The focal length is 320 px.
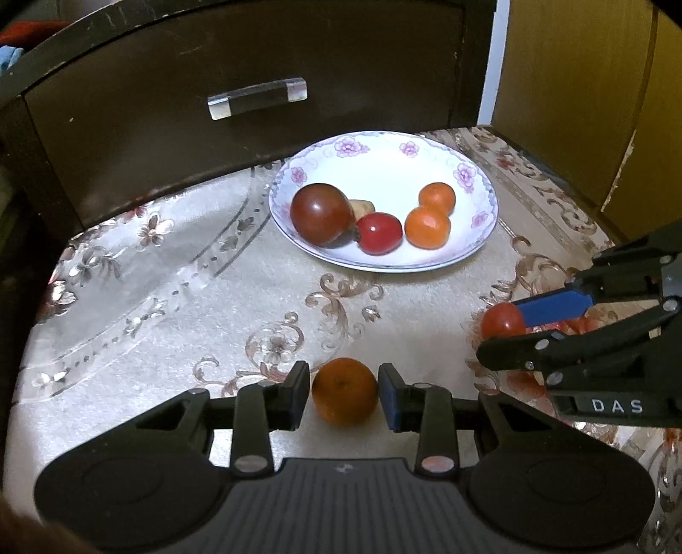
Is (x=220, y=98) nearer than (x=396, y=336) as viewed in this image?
No

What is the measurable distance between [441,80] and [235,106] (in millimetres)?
226

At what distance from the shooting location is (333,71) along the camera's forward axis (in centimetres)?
24.9

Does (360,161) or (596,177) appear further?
(596,177)

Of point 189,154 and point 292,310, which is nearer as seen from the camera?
point 292,310

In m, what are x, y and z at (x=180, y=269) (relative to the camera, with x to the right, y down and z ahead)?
(-0.131, -0.021, 0.231)

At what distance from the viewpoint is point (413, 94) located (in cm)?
29.2

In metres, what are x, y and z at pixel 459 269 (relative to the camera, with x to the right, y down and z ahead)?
(0.086, -0.020, 0.225)

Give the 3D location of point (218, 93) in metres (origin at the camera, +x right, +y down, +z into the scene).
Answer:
(-0.113, -0.182, 0.227)

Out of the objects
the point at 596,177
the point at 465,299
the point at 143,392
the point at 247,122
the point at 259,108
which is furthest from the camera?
the point at 596,177

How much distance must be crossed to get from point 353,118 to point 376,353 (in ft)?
0.806

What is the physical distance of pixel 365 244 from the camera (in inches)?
8.40

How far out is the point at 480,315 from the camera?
0.202 meters

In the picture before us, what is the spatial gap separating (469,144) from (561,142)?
1.684 feet

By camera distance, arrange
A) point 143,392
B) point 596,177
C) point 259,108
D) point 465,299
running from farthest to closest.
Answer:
point 596,177 → point 259,108 → point 465,299 → point 143,392

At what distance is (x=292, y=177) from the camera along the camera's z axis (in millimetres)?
257

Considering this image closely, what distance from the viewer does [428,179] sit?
274 millimetres

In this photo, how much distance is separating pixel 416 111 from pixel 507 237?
0.599ft

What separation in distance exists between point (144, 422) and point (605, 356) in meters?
0.144

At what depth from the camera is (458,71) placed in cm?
27.8

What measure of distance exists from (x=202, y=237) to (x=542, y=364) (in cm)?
26.0

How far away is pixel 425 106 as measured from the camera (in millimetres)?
308

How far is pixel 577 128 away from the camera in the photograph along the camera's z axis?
0.521 meters
